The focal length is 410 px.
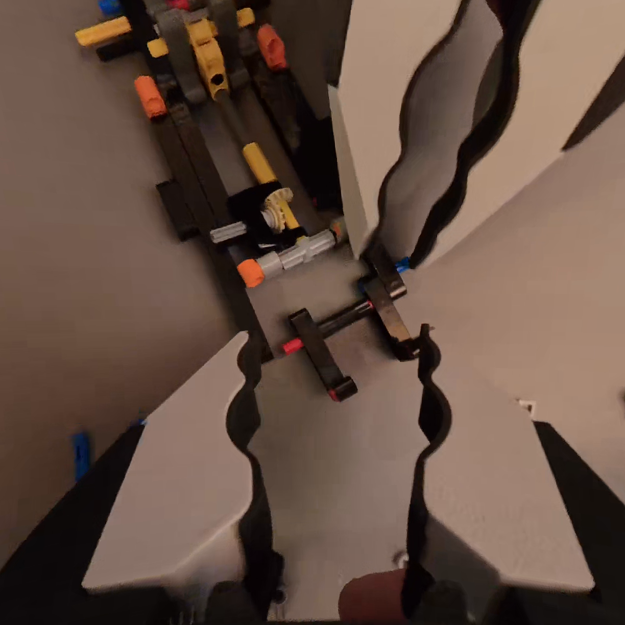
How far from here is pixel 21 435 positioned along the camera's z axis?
6.58 inches

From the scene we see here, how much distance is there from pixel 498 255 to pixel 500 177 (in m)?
0.062

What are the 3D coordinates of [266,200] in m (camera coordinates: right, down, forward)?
(-0.017, -0.041, 0.170)

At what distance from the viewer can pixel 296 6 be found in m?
0.194

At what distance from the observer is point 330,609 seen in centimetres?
16.0

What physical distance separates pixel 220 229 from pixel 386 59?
0.083 m

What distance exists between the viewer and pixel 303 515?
16.5cm

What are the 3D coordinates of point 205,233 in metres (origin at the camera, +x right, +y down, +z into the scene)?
(-0.041, -0.029, 0.171)

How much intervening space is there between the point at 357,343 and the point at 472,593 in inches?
4.78

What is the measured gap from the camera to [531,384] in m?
0.176

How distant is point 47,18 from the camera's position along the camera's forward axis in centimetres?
19.0

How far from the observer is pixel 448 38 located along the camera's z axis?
0.112 metres

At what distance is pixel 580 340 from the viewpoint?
0.179 metres

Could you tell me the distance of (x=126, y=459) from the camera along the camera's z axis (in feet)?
0.263

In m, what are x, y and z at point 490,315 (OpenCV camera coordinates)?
(0.080, 0.003, 0.180)
